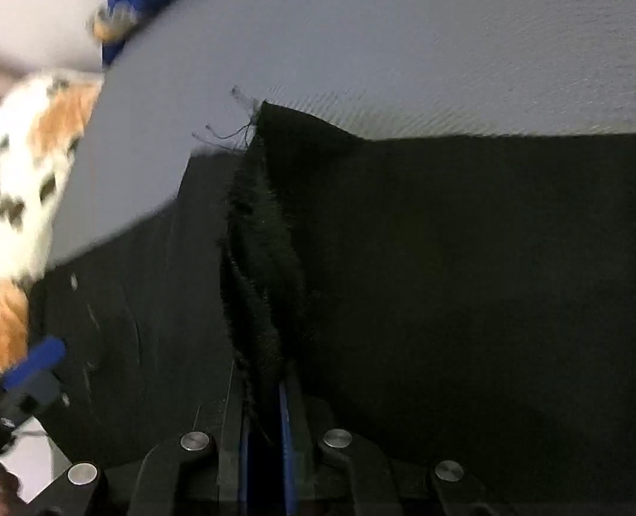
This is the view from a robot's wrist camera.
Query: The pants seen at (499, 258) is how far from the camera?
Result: 108 millimetres or so.
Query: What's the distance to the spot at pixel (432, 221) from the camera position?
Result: Around 124 millimetres.
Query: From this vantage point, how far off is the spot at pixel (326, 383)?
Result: Maybe 127 millimetres.
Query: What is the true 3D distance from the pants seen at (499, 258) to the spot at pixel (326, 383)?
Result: Straight line: 74 millimetres.
